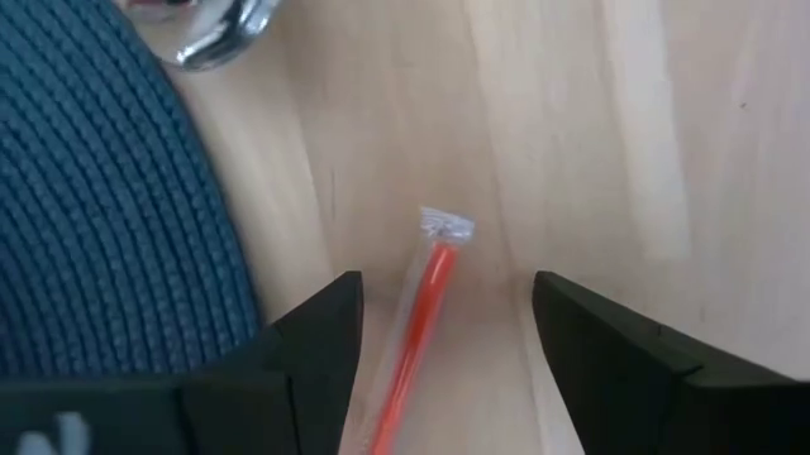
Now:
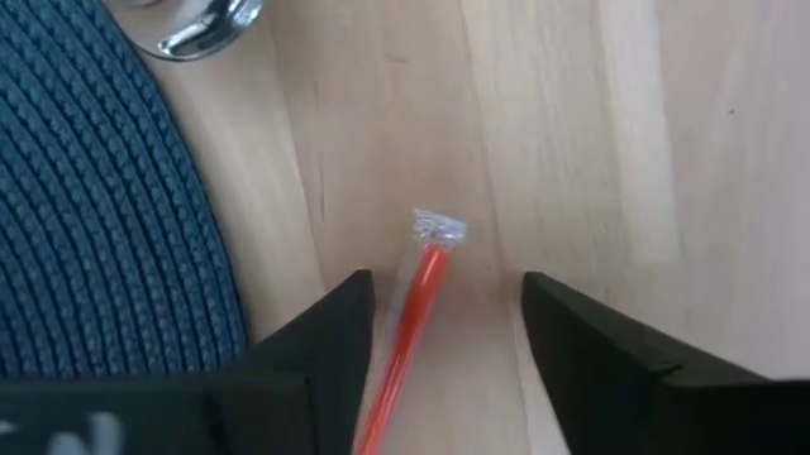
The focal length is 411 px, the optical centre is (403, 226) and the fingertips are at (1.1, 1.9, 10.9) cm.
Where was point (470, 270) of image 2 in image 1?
[483, 269]
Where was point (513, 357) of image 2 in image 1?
[522, 354]
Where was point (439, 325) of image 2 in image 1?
[449, 323]
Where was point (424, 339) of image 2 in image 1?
[434, 337]
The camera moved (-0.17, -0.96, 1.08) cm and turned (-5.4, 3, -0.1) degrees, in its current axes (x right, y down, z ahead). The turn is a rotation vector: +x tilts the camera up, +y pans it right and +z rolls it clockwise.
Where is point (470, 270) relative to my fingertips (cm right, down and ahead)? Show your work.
Same point in image 1: (483, 269)
Lens distortion: small
Corrected for the turn = (483, 269) rotated by (5.4, -3, 0.1) degrees = (460, 230)
Disparity in y = 230 − 270 = -40 px
Pixels from centre = 230 − 226 = 4 px
Depth = (focal length × move down − pixels from centre × move ahead) ÷ disparity = (411 × (-0.96) − 4 × 1.08) ÷ (-40) = (-394.56 − 4.32) ÷ (-40) = -398.88 ÷ (-40) = 10.0 cm
Right of the camera = (x − centre x) × depth ÷ focal length = (470 − 403) × 10.0 ÷ 411 = 1.6 cm
Down from the camera = (y − centre y) × depth ÷ focal length = (270 − 226) × 10.0 ÷ 411 = 1.1 cm
From the fingertips = (right, down, depth) − fingertips = (1.6, 1.1, 10.0) − (1.1, 1.9, 10.9) = (0.5, -0.8, -0.9) cm
Between the fingers? maybe
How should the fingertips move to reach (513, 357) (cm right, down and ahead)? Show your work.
Same point in image 1: (522, 354)
Lens distortion: small
Corrected for the turn = (522, 354) rotated by (5.4, -3, 0.1) degrees = (496, 311)
Disparity in y = 311 − 357 = -46 px
Pixels from centre = 311 − 226 = 85 px
Depth = (focal length × move down − pixels from centre × move ahead) ÷ disparity = (411 × (-0.96) − 85 × 1.08) ÷ (-46) = (-394.56 − 91.8) ÷ (-46) = -486.36 ÷ (-46) = 10.6 cm
Right of the camera = (x − centre x) × depth ÷ focal length = (513 − 403) × 10.6 ÷ 411 = 2.8 cm
Down from the camera = (y − centre y) × depth ÷ focal length = (357 − 226) × 10.6 ÷ 411 = 3.4 cm
From the fingertips = (right, down, depth) − fingertips = (2.8, 3.4, 10.6) − (1.1, 1.9, 10.9) = (1.7, 1.5, -0.3) cm
Between the fingers? maybe
